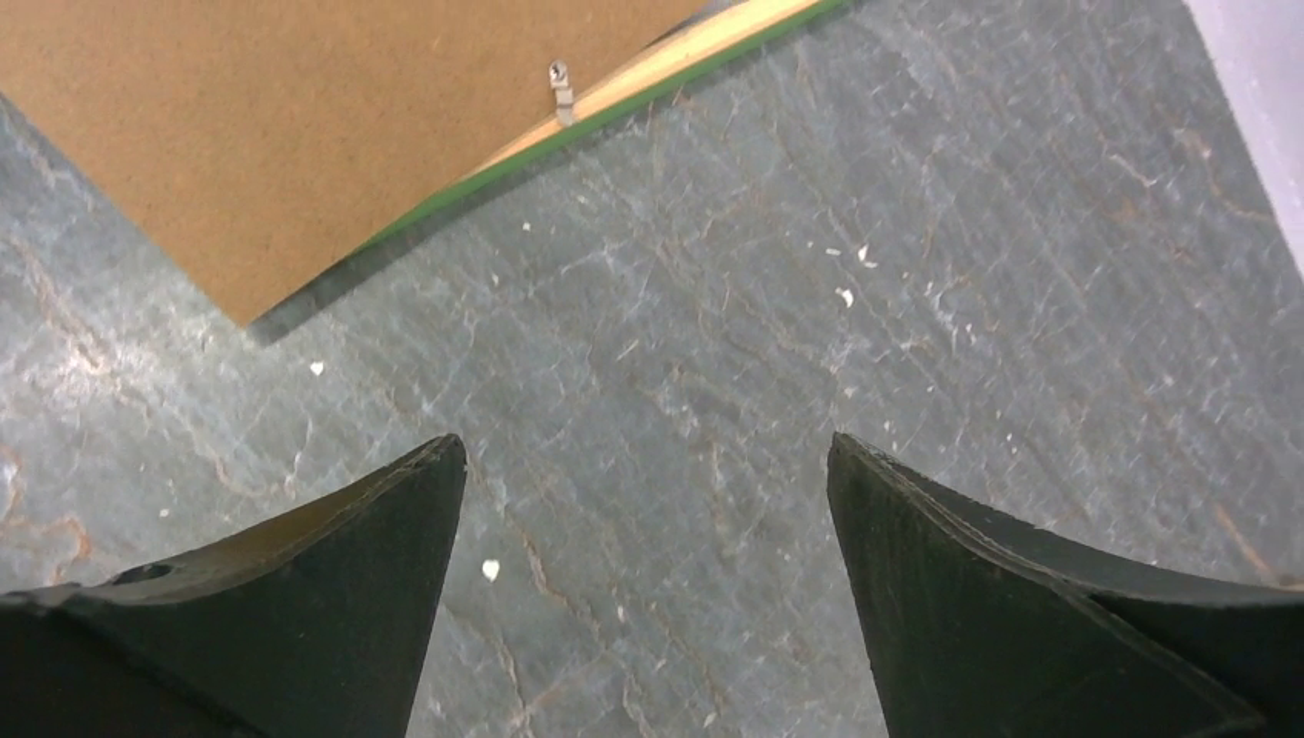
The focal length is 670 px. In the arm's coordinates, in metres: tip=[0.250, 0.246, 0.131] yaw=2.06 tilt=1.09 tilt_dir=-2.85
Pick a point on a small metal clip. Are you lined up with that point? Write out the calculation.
Small metal clip: at (558, 76)
Going straight down, the gripper lands at: (540, 462)
Offset right in the picture ≈ -0.002 m
Offset up in the picture ≈ 0.152 m
Picture right, in the arm's axes = (cos(yaw), sin(yaw)) = (cos(2.06), sin(2.06)) = (-0.470, 0.883)
Picture up, in the arm's axes = (-sin(yaw), cos(yaw)) = (-0.883, -0.470)
Move = offset right · picture right + offset up · picture up = -0.002 · (-0.470, 0.883) + 0.152 · (-0.883, -0.470) = (-0.133, -0.073) m
New position = tip + move = (0.250, 0.246) + (-0.133, -0.073) = (0.117, 0.173) m
Length of the move = √((-0.133)² + (-0.073)²) = 0.152 m
Lined up (within 0.02 m)? 0.152 ≥ 0.02, so no
